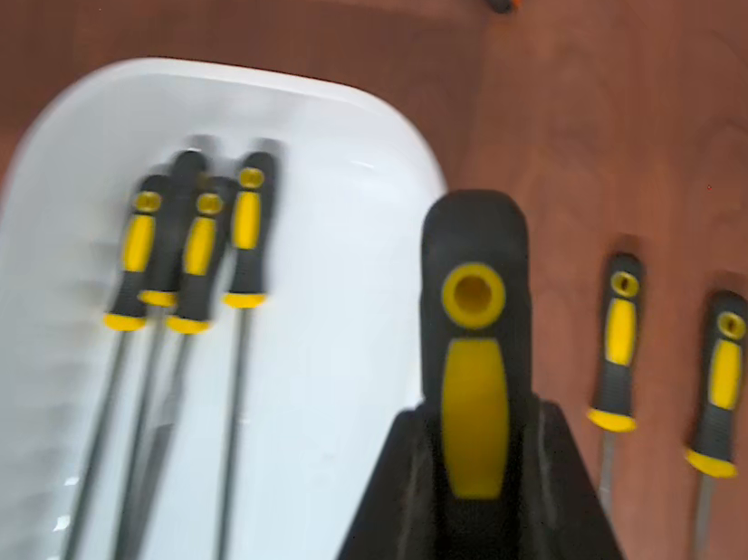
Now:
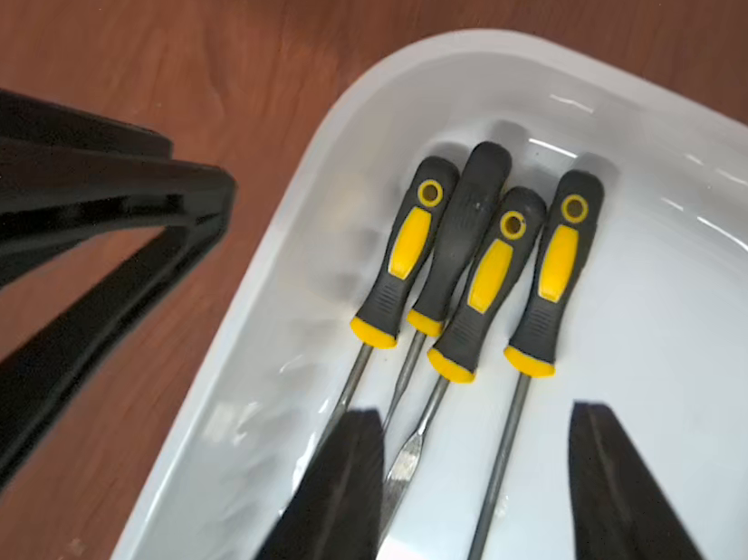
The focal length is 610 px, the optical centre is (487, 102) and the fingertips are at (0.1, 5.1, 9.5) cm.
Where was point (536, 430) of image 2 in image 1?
[263, 348]
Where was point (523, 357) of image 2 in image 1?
[238, 296]
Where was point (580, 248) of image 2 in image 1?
[265, 205]
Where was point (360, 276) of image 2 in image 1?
[106, 282]
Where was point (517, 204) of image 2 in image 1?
[209, 188]
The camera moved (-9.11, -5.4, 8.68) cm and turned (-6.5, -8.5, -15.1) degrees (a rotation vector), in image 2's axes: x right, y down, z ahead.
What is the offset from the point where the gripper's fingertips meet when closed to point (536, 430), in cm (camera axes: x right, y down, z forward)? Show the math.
Same point in image 1: (263, 348)
Lens distortion: small
Corrected for the turn = (263, 348) rotated by (6.5, 8.5, 15.1) degrees = (323, 213)
Shift in y = 213 − 430 = -217 px
Pixels from centre = 213 − 102 = 111 px
Depth = (focal length × move down − pixels from centre × move ahead) / shift = (610 × (-5.4) − 111 × 8.68) / (-217) = (-3294 − 963.48) / (-217) = -4257.48 / (-217) = 19.6 cm
Right of the camera ≈ 1.6 cm
Down from the camera ≈ 9.8 cm
Offset = (right, down, depth) − fingertips = (1.6, 9.8, 19.6) − (0.1, 5.1, 9.5) = (1.5, 4.7, 10.1) cm
Between the fingers? no
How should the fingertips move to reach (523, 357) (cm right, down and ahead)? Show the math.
Same point in image 1: (238, 296)
Lens distortion: small
Corrected for the turn = (238, 296) rotated by (6.5, 8.5, 15.1) degrees = (312, 161)
Shift in x = 312 − 523 = -211 px
Pixels from centre = 312 − 487 = -175 px
Depth = (focal length × move right − pixels from centre × move ahead) / shift = (610 × (-9.11) − (-175) × 8.68) / (-211) = (-5557.1 − (-1519)) / (-211) = -4038.1 / (-211) = 19.1 cm
Right of the camera ≈ 1.2 cm
Down from the camera ≈ 7.5 cm
Offset = (right, down, depth) − fingertips = (1.2, 7.5, 19.1) − (0.1, 5.1, 9.5) = (1.1, 2.4, 9.6) cm
Between the fingers? no
